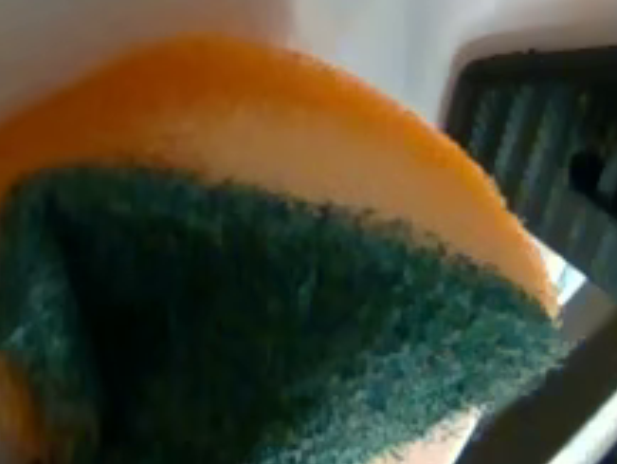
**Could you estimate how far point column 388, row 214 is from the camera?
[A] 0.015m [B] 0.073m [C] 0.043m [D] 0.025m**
B

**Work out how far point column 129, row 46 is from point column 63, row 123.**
0.010m

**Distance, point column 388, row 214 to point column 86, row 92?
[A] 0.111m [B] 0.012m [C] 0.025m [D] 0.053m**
C

